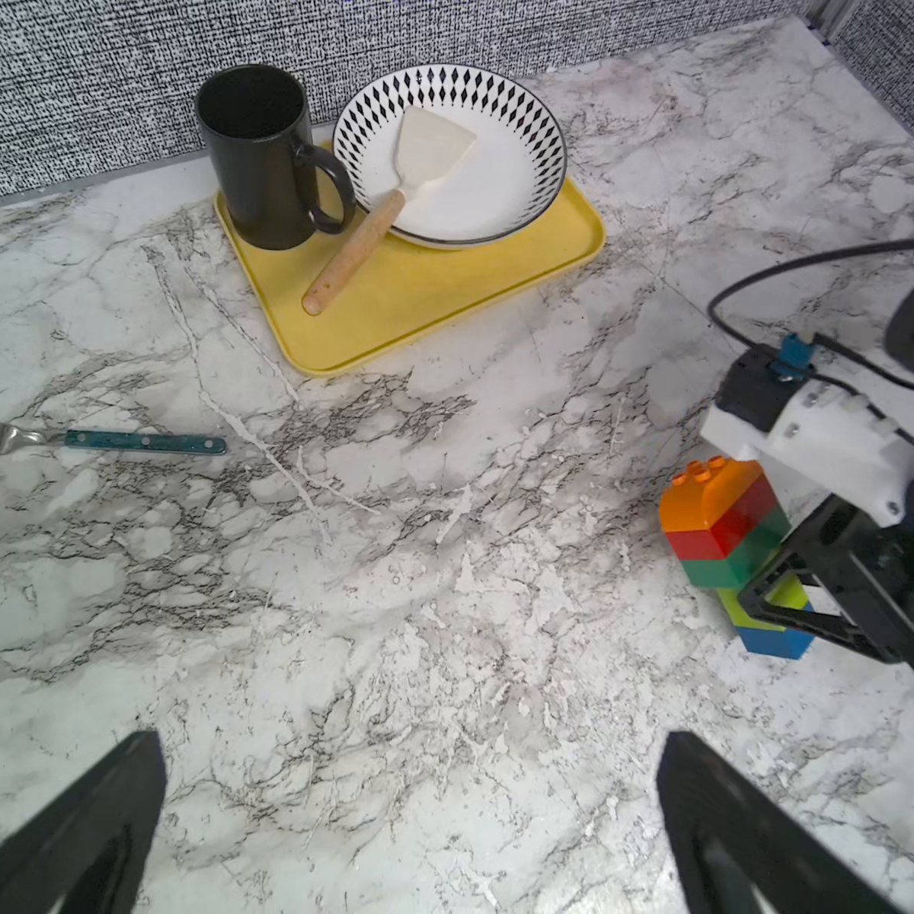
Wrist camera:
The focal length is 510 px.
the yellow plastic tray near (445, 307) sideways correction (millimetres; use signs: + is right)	+37
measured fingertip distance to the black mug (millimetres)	386
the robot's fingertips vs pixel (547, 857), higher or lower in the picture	higher
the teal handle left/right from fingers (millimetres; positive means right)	-194
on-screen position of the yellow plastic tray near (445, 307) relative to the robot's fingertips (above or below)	above
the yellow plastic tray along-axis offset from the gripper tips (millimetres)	372
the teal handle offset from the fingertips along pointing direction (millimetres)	272
